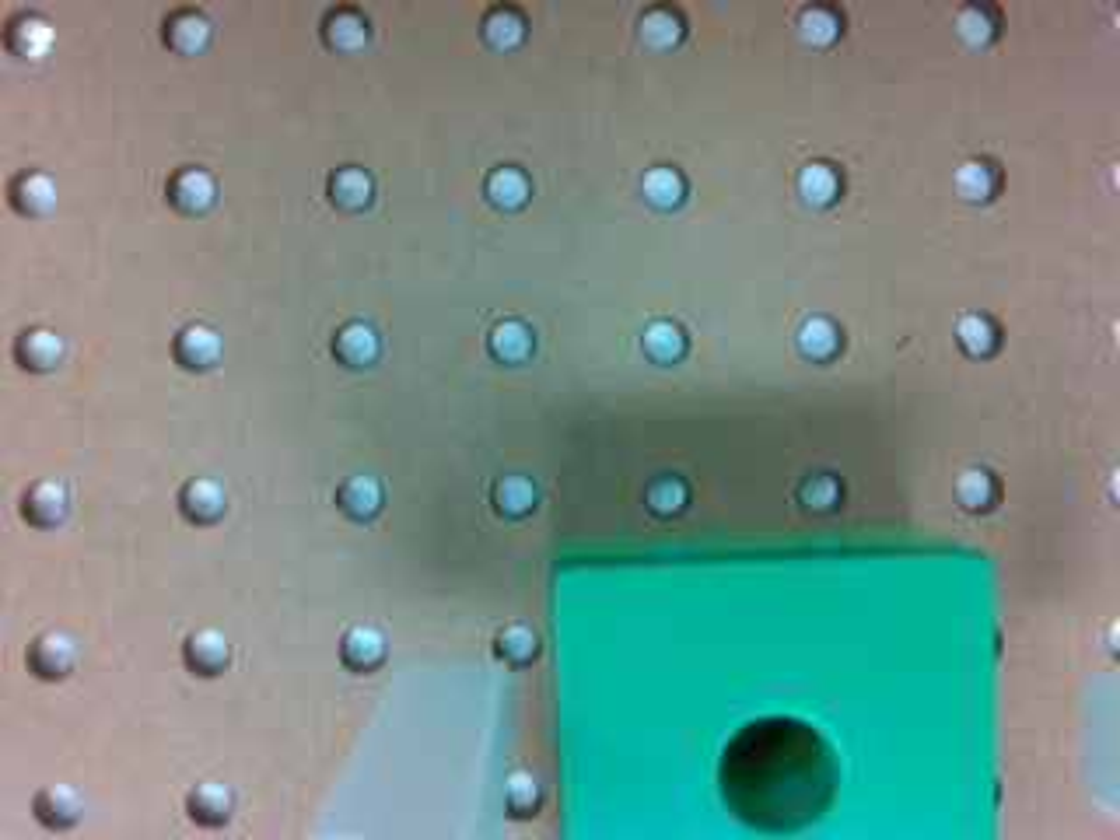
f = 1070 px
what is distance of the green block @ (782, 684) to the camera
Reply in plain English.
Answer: About 146 mm.
